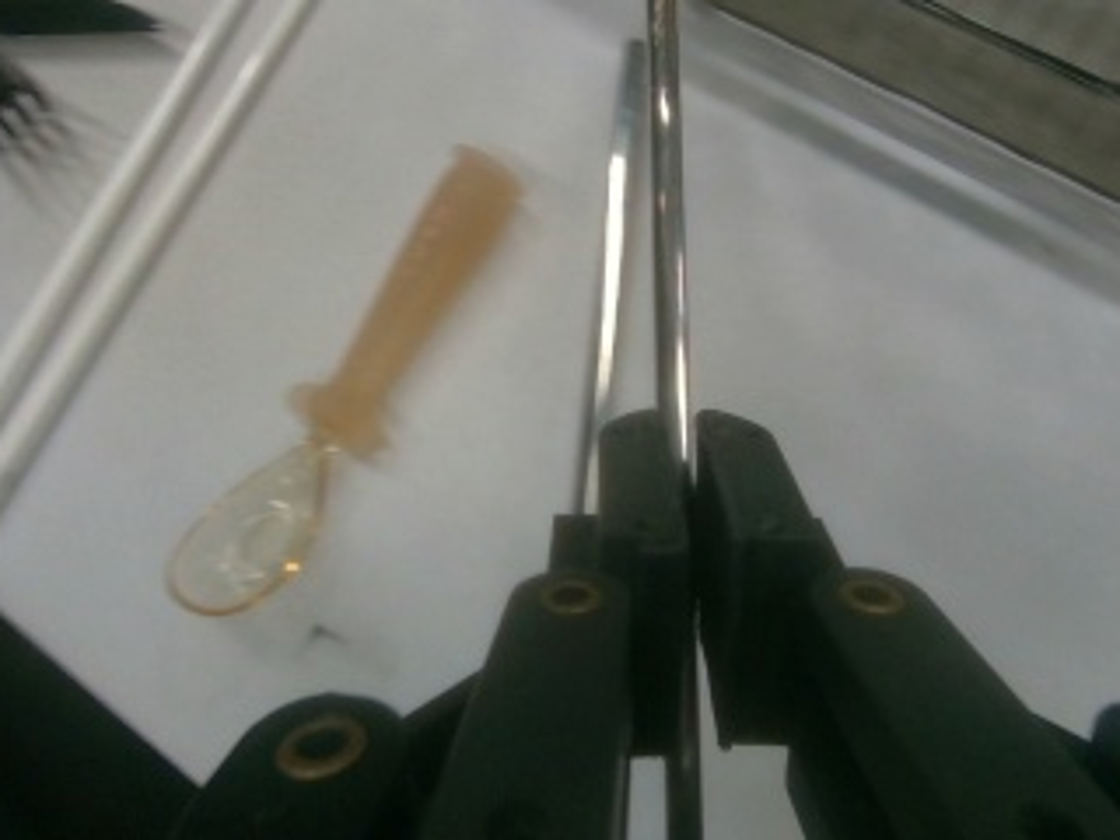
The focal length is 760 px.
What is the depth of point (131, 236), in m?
0.21
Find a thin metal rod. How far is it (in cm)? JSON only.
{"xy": [631, 96], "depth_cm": 20.6}
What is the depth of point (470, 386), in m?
0.19
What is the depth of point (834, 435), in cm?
18.1
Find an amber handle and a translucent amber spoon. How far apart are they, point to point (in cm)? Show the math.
Amber handle: pixel (470, 204), depth ≈ 18.6 cm
Translucent amber spoon: pixel (243, 551), depth ≈ 19.0 cm
Gap in the image plane ≈ 10.3 cm
Depth gap = 19.0 − 18.6 = 0.4 cm
Distance = √(gap in the image plane² + depth gap²) = √(10.3² + 0.4²) = 10.3 cm
